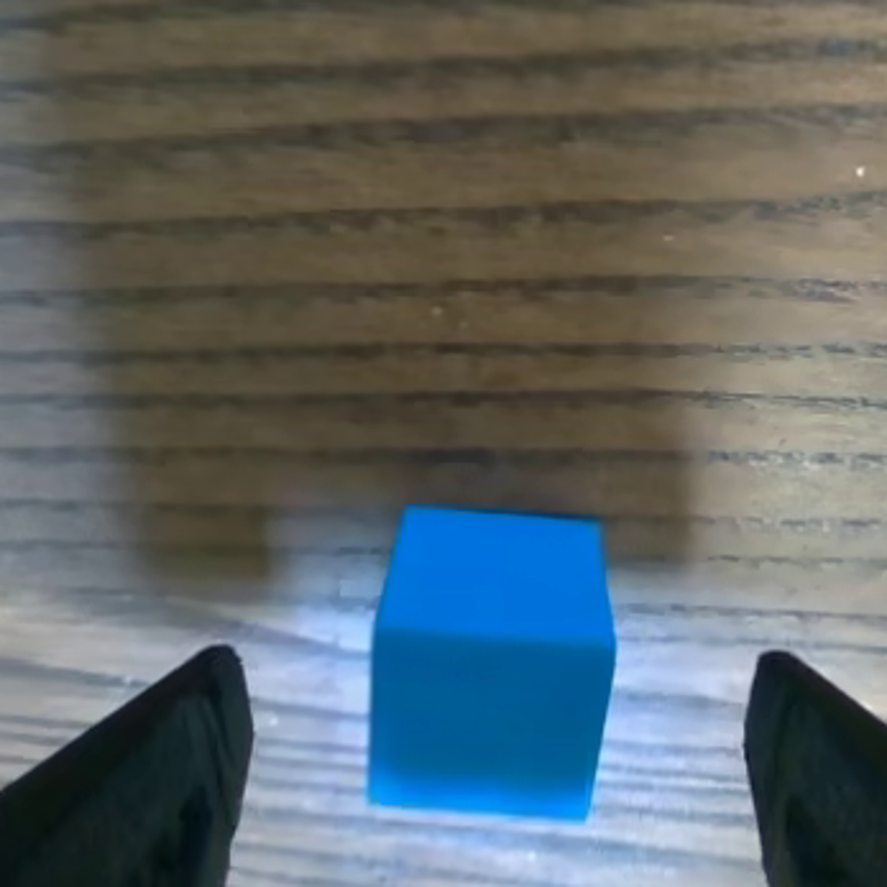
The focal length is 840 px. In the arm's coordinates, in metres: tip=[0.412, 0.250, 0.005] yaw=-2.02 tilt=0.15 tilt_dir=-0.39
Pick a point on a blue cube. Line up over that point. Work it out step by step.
Blue cube: pixel (492, 658)
Going straight down, the gripper lands at: (502, 692)
Error right in the image ≈ -0.001 m
Error up in the image ≈ 0.009 m
Image right, in the arm's axes = (cos(yaw), sin(yaw)) = (cos(-2.02), sin(-2.02)) = (-0.434, -0.901)
Image up, in the arm's axes = (-sin(yaw), cos(yaw)) = (0.901, -0.434)
Move = error right × image right + error up × image up = -0.001 × (-0.434, -0.901) + 0.009 × (0.901, -0.434) = (0.009, -0.003) m
New position = tip + move = (0.412, 0.250) + (0.009, -0.003) = (0.421, 0.247) m
Distance to move = √(0.009² + (-0.003)²) = 0.009 m
Lined up before moving (within 0.02 m)? 0.009 < 0.02, so yes
